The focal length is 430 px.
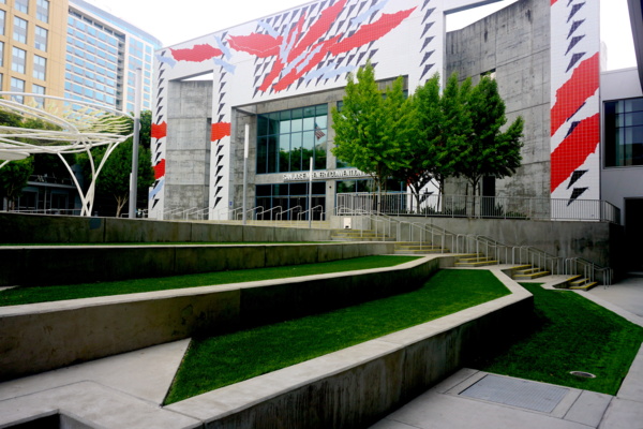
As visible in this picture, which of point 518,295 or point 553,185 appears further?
point 553,185

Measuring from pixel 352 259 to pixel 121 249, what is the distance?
7519 mm

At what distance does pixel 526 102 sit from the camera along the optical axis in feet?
91.5

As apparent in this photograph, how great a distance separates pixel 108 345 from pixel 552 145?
27210 millimetres

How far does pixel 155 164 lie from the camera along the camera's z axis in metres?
44.3

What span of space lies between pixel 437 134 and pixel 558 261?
9.38 m

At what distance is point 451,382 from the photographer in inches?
193

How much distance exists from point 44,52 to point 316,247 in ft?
238

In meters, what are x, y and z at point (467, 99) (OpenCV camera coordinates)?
(8.46, -6.66, 25.12)

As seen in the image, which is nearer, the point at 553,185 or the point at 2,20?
the point at 553,185

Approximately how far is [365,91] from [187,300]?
20940mm

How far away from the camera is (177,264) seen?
7113 millimetres

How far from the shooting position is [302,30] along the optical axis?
35.7 metres

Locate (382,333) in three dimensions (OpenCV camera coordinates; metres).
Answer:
(0.74, 1.44, 5.28)

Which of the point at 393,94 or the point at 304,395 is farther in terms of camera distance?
the point at 393,94

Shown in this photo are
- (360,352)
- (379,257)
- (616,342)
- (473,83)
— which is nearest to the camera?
(360,352)

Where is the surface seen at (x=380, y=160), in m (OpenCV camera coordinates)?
(3.16, -2.88, 23.08)

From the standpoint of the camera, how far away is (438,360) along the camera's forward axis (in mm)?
4801

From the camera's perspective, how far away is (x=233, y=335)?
4879 millimetres

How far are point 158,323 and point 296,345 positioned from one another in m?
1.41

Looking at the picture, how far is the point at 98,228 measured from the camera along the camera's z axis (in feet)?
29.3

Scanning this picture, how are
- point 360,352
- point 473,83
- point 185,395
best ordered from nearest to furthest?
point 185,395 < point 360,352 < point 473,83

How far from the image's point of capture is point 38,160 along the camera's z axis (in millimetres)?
42344
